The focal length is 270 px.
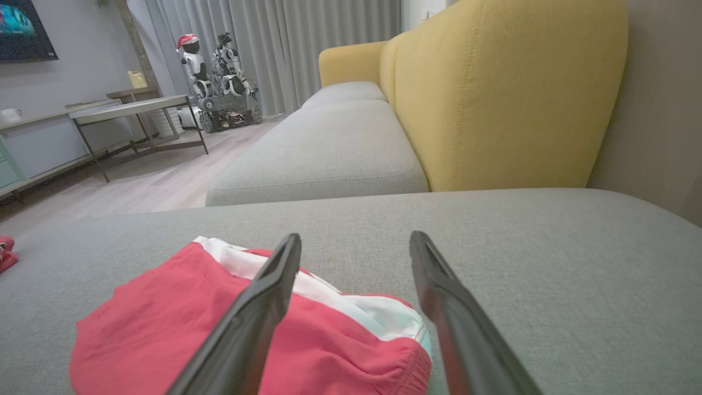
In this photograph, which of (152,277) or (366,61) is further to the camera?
(366,61)

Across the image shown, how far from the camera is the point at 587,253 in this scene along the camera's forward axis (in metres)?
0.272

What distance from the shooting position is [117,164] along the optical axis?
2290 millimetres

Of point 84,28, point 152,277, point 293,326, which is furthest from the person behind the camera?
point 84,28

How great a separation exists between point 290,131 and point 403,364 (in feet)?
2.988

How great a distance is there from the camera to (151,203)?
148.0cm

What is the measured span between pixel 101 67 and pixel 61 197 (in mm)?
1621

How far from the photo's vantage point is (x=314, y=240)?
0.333 meters

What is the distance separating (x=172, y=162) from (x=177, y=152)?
11.90 inches

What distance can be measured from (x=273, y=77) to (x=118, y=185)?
2375 millimetres

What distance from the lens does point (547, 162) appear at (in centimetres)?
51.9

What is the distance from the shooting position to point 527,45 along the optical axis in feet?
1.400

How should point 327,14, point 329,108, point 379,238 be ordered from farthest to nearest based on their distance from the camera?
point 327,14
point 329,108
point 379,238

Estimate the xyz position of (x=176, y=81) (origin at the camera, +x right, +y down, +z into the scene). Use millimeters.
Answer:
(-2301, -1817, 3483)

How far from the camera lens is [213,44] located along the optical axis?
3.271 meters

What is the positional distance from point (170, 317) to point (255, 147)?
0.703 meters

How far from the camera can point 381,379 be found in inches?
5.48

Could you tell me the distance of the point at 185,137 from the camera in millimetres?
3005

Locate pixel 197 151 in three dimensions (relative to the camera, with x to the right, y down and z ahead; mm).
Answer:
(-1353, -603, 2363)

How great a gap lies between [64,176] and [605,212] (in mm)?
3323

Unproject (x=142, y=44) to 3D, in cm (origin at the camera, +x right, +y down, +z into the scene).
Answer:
(-224.1, -187.7, 278.9)

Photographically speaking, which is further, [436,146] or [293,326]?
[436,146]

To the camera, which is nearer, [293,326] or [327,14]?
[293,326]
